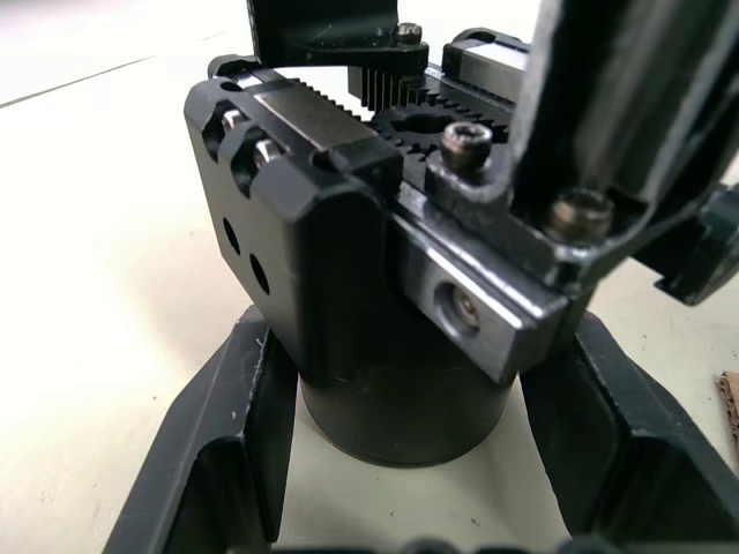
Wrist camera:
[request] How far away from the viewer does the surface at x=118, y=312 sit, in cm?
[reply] 11.4 cm
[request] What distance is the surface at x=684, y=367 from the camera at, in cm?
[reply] 10.5 cm
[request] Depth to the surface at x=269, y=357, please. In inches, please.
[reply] 2.7 in
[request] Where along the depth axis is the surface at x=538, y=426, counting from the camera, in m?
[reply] 0.076 m
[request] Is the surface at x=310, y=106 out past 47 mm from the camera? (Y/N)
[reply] Y
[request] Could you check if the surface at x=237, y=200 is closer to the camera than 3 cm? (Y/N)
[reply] N
